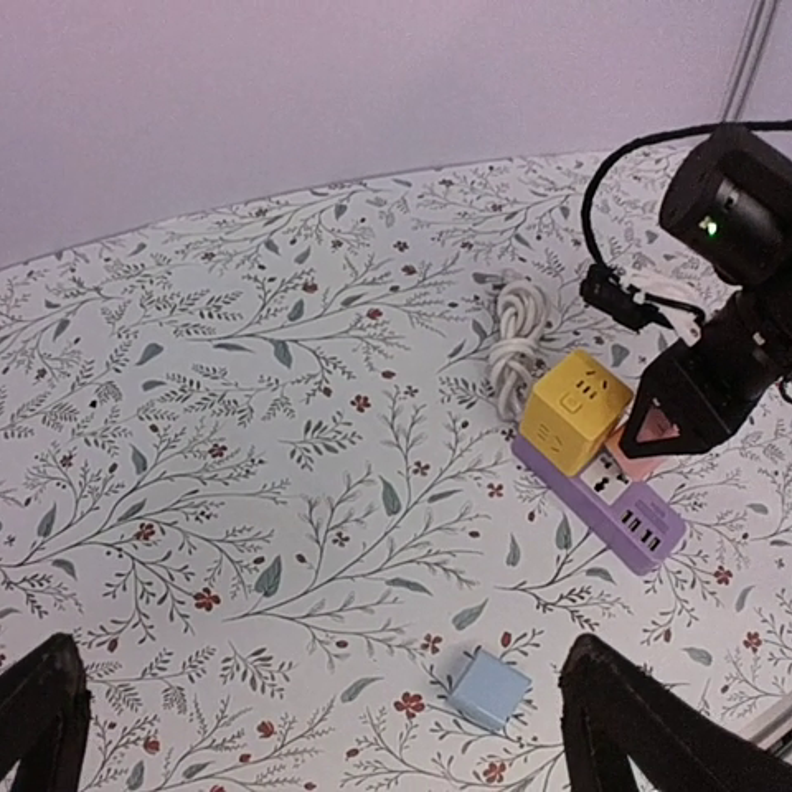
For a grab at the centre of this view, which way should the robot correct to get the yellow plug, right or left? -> right
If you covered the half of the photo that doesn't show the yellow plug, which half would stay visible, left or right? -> right
